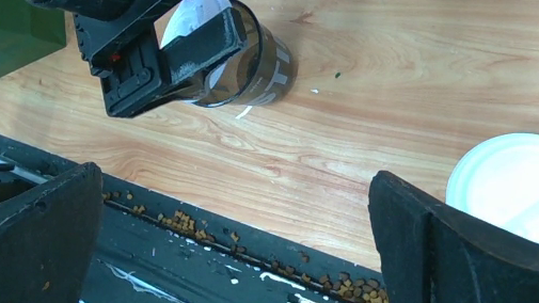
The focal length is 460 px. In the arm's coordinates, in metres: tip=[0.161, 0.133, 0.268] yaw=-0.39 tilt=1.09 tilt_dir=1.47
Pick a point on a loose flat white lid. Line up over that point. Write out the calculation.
Loose flat white lid: at (530, 196)
Where the gripper would land: (403, 178)
Error right in the image: about 0.087 m
Error up in the image: about -0.013 m
Image right, in the arm's axes = (cos(yaw), sin(yaw)) = (cos(-0.39), sin(-0.39)) = (0.925, -0.380)
Image up, in the arm's axes = (-sin(yaw), cos(yaw)) = (0.380, 0.925)
Move = error right * image right + error up * image up = 0.087 * (0.925, -0.380) + (-0.013) * (0.380, 0.925) = (0.076, -0.045) m
Target = tip + move = (0.161, 0.133) + (0.076, -0.045) = (0.237, 0.088) m
Distance to move = sqrt(0.076^2 + (-0.045)^2) = 0.088 m
Lined up before moving (within 0.02 m)? 0.088 >= 0.02, so no
